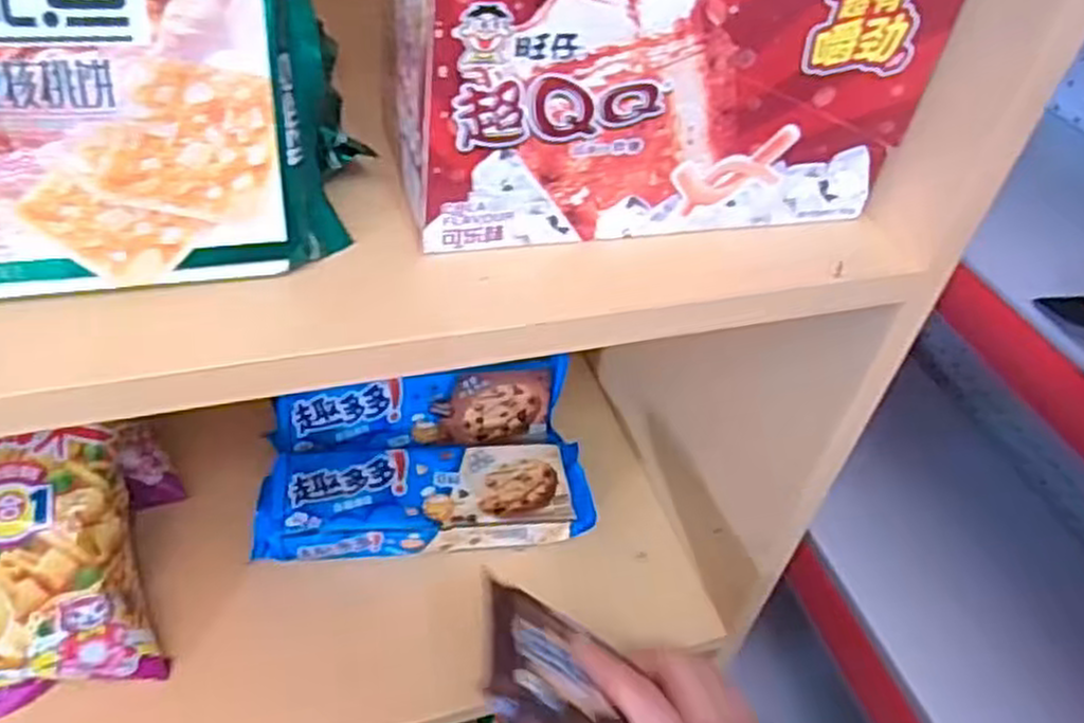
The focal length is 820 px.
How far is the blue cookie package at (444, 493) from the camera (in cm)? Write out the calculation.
Opposite edges: (255, 509), (591, 493)
True size ≈ 23.7 cm
Size in the image = √((591 − 255)² + (509 − 493)²) = 336 px
Distance = focal length × true size ÷ size in the image = 820 × 23.7 ÷ 336 = 57.8 cm
